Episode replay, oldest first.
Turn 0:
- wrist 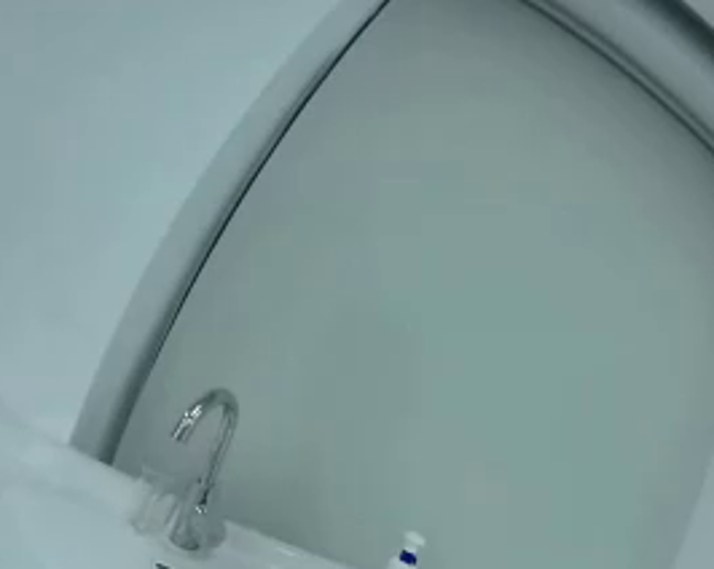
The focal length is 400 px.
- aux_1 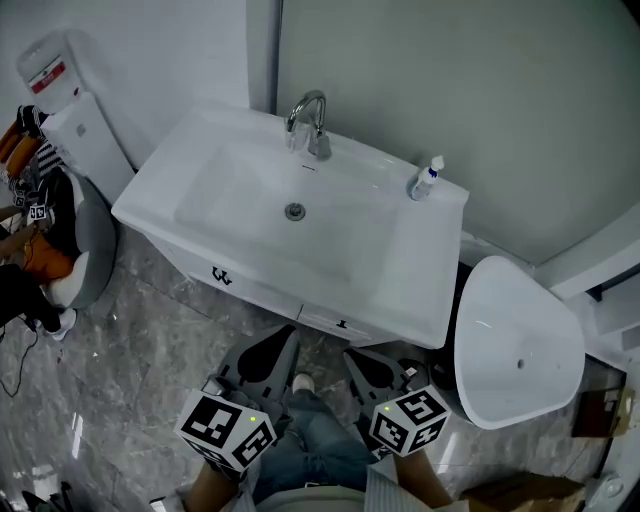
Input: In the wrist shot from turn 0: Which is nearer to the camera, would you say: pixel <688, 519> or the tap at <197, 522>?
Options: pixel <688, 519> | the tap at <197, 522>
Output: the tap at <197, 522>
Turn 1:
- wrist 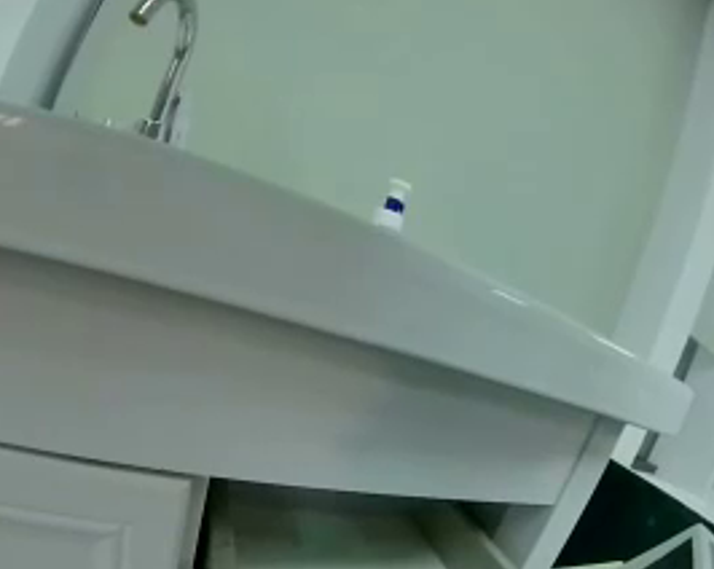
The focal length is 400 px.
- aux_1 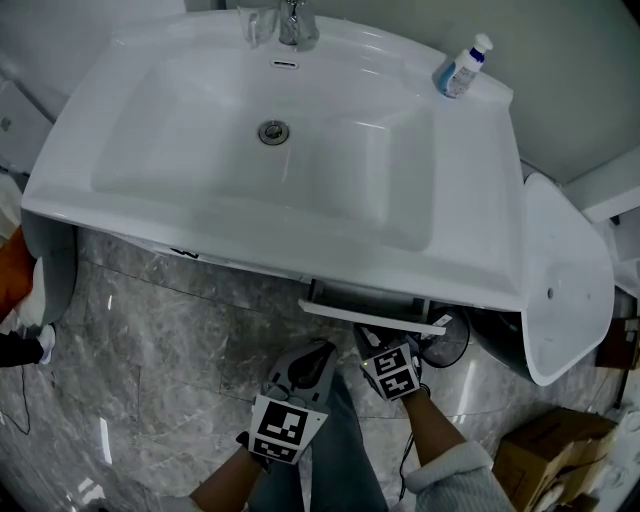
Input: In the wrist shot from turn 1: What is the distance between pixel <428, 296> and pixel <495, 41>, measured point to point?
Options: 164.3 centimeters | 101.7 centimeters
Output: 101.7 centimeters
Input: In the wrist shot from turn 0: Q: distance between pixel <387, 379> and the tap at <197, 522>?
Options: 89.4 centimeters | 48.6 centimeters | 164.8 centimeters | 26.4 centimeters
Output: 48.6 centimeters
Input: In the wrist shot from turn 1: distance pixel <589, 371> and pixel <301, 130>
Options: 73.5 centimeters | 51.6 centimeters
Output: 73.5 centimeters
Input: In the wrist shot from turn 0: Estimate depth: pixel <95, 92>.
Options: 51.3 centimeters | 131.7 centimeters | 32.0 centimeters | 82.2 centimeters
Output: 82.2 centimeters
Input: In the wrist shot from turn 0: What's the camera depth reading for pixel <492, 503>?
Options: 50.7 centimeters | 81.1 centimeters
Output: 81.1 centimeters
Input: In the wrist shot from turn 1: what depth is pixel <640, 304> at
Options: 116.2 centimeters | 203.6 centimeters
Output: 116.2 centimeters
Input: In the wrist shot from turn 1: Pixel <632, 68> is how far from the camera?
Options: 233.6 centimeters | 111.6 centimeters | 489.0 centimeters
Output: 111.6 centimeters
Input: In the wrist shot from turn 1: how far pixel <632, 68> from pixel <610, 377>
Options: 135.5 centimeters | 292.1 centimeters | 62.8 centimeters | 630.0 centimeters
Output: 135.5 centimeters
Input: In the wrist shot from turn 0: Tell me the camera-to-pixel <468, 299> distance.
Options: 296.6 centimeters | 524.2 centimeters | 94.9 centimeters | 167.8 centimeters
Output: 94.9 centimeters
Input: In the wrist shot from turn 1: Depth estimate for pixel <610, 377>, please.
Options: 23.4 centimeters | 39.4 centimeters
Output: 23.4 centimeters
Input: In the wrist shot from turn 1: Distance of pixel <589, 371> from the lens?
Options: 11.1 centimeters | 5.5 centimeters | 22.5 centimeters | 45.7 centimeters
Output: 22.5 centimeters
